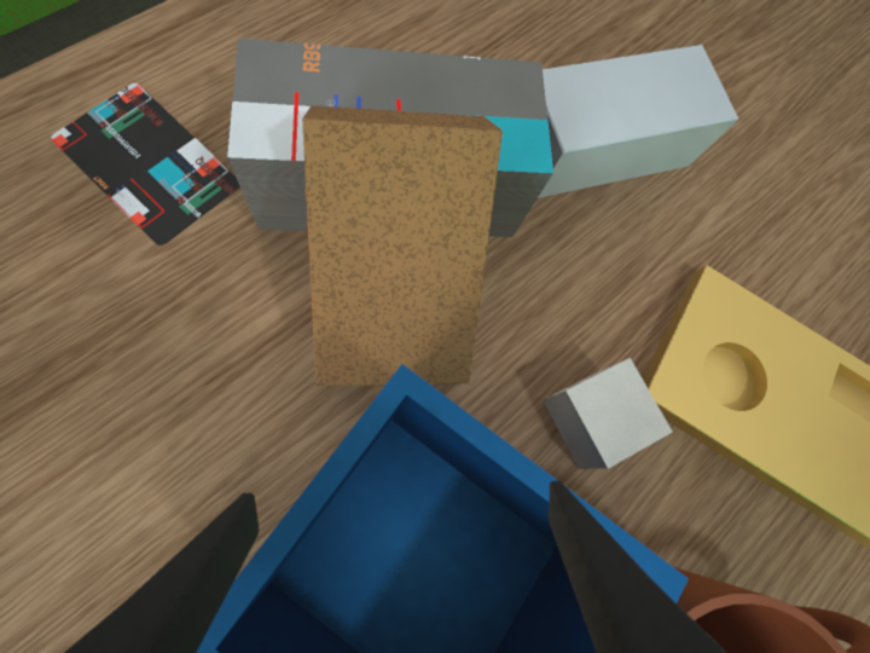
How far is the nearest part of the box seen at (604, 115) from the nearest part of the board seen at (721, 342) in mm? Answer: 66 mm
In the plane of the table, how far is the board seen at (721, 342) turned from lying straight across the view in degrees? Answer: 32 degrees
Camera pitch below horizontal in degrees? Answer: 72 degrees
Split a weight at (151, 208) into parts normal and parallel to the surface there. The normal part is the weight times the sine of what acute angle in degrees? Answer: 90 degrees
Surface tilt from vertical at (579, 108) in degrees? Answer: 90 degrees
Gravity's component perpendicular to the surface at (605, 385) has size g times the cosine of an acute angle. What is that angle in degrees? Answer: 0 degrees
